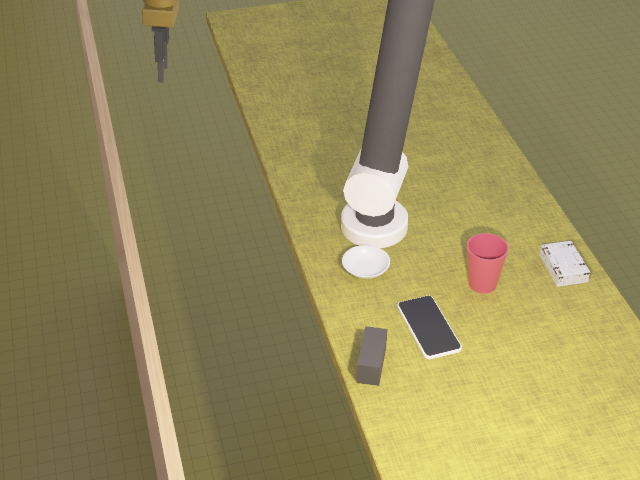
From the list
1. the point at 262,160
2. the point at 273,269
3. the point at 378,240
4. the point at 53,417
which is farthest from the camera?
the point at 273,269

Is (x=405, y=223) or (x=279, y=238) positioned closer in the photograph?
(x=405, y=223)

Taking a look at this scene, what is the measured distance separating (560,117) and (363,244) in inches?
86.18

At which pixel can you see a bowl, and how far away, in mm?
(366, 261), 2055 mm

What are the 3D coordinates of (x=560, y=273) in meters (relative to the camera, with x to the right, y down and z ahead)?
(0.448, 0.062, 1.993)

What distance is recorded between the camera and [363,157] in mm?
2000

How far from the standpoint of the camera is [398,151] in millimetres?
1977

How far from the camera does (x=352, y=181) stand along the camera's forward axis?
6.585 ft

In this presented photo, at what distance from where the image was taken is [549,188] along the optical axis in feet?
12.206

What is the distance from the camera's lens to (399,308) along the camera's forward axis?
6.402 ft

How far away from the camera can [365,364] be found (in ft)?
5.886

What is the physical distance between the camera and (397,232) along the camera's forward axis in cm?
207.8

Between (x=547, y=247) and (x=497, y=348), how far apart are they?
271mm

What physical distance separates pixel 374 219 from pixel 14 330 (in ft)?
5.079

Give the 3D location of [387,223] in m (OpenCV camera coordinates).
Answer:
(0.132, -0.032, 2.091)

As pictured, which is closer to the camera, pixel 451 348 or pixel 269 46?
pixel 451 348

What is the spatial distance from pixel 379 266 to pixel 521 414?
1.389 ft

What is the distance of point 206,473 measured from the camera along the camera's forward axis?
279.7 centimetres

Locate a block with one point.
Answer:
(372, 356)
